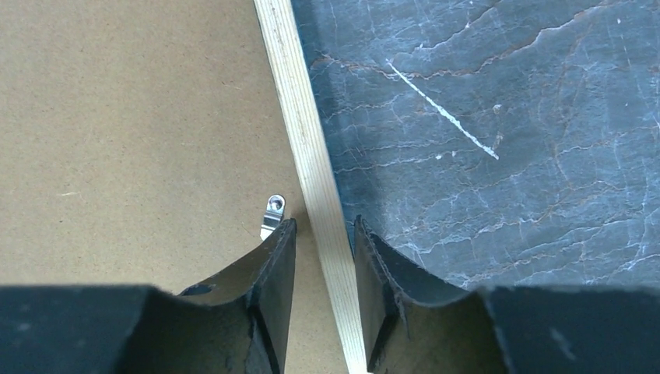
Q: The spot at pixel 559,162 vs the spot at pixel 251,271, which is nearer the lens? Reply in plain English.
A: Looks like the spot at pixel 251,271.
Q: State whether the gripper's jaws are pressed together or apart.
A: Apart
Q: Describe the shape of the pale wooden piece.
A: Long, straight and narrow
Q: distance from camera to the spot at pixel 380,58? Reply in plain English.
A: The spot at pixel 380,58 sits about 15.4 cm away.
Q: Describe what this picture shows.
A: A black two-fingered gripper is positioned around the wooden edge of a brown board with a small metal clip, which lies on a dark blue-grey, marble-patterned surface with a white mark on it.
Q: i need the depth for the spot at pixel 509,123
Reply in plain English.
A: I'd say 15.6 cm.
Q: Camera-to-small silver metal clip at 272,212 range? Reply in plain English.
A: It's 15.8 cm away.
